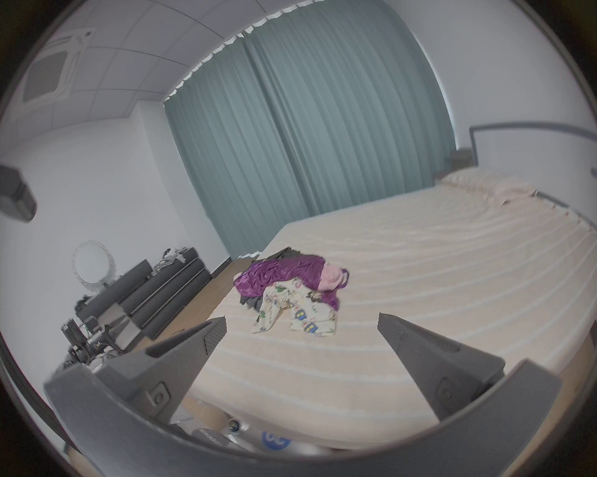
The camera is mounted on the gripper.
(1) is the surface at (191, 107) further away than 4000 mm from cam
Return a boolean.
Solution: false
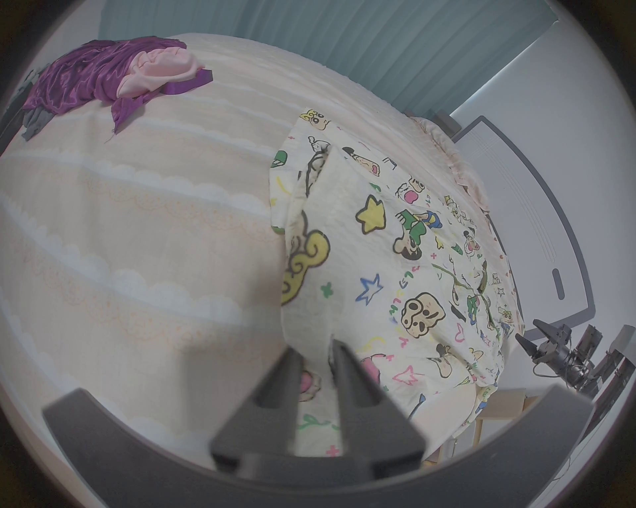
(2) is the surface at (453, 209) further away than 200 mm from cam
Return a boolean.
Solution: true
